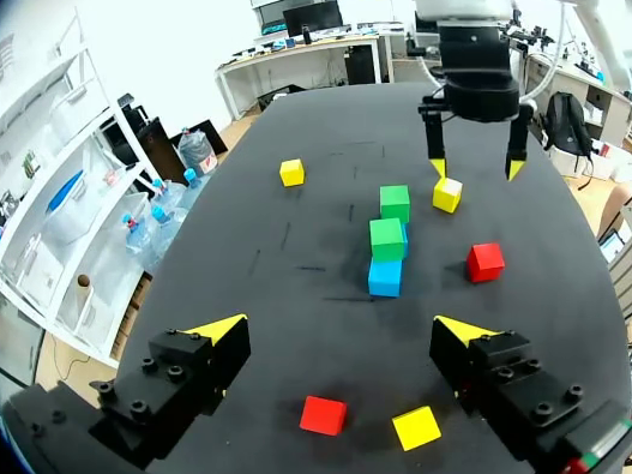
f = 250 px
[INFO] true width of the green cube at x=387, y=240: 0.030 metres
